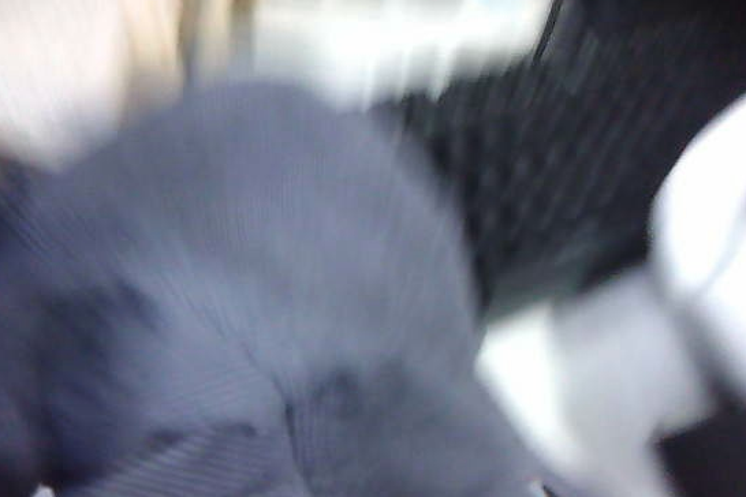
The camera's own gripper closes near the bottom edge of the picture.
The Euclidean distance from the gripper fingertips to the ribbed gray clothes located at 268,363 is 4.4 cm.
